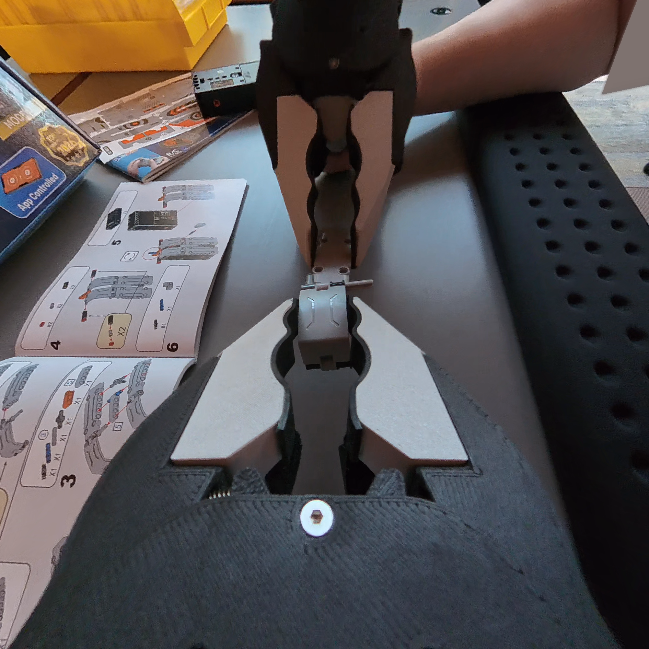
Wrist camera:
The distance from the camera to the thin cross axle located at (359, 283) is 16.9 cm.
From where the picture was taken, the open instruction booklet located at (131, 267) is about 21.3 cm away.
Seen from the camera, the black perforated mat located at (573, 245) lies at a depth of 18.1 cm.
The small black box located at (227, 89) has a depth from the camera of 30.4 cm.
The forearm located at (513, 60) sits 23.5 cm from the camera.
